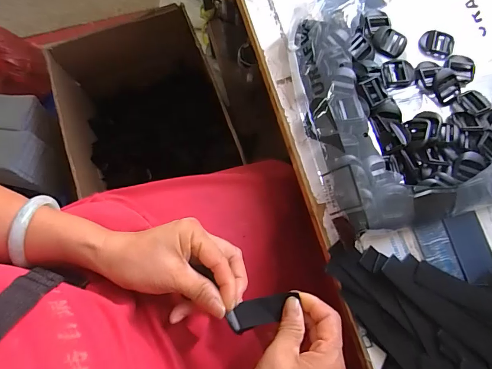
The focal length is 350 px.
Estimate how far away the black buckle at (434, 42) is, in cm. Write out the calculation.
Edges: (418, 44), (454, 44)
Actual size ≈ 4.4 cm
Size in the image = 454 - 418 = 36 px
Depth = focal length · actual size / size in the image = 350 · 4.4 / 36 = 42.8 cm
